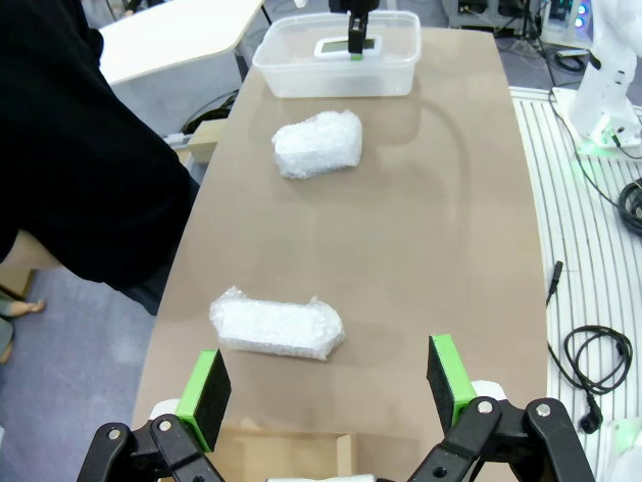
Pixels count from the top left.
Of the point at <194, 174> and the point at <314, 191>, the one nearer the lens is the point at <314, 191>.
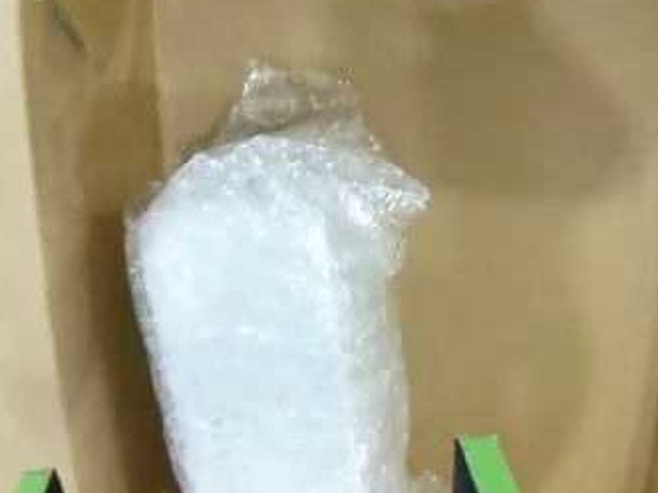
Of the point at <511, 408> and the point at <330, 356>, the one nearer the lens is the point at <330, 356>.
